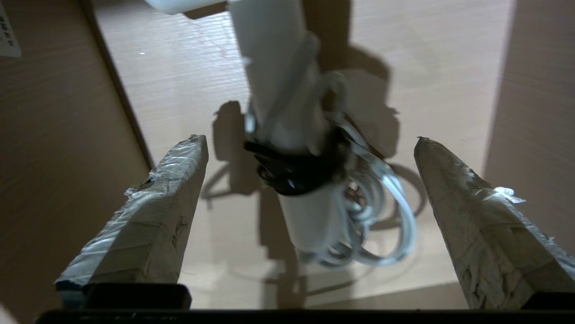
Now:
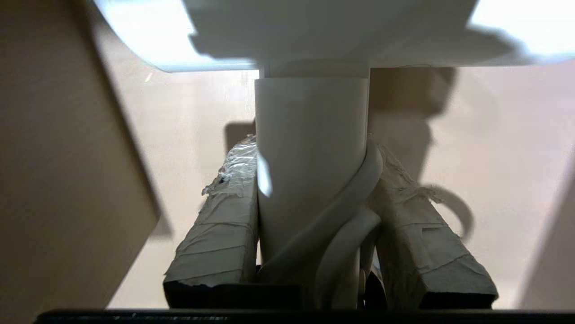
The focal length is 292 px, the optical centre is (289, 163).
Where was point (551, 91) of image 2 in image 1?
[471, 47]
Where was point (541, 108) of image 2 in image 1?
[466, 63]
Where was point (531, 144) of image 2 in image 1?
[462, 94]
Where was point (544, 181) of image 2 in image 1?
[477, 127]
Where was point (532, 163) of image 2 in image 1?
[466, 111]
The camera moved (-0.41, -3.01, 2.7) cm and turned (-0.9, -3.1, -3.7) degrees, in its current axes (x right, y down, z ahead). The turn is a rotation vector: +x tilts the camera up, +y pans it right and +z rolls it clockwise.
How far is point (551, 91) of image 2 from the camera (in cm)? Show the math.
Same point in image 1: (471, 47)
Lens distortion: small
Without the rotation = (471, 47) rotated by (0.9, 3.1, 3.7) degrees = (503, 50)
Disparity in x = 503 - 551 = -48 px
Pixels from centre = 503 - 289 = 214 px
Depth = (focal length * move right - pixels from centre * move ahead) / disparity = (292 * (-0.41) - 214 * 2.7) / (-48) = (-119.72 - 577.8) / (-48) = -697.52 / (-48) = 14.5 cm
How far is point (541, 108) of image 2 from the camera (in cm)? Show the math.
Same point in image 1: (466, 63)
Lens distortion: small
Without the rotation = (466, 63) rotated by (0.9, 3.1, 3.7) degrees = (496, 67)
Disparity in x = 496 - 541 = -45 px
Pixels from centre = 496 - 289 = 207 px
Depth = (focal length * move right - pixels from centre * move ahead) / disparity = (292 * (-0.41) - 207 * 2.7) / (-45) = (-119.72 - 558.9) / (-45) = -678.62 / (-45) = 15.1 cm
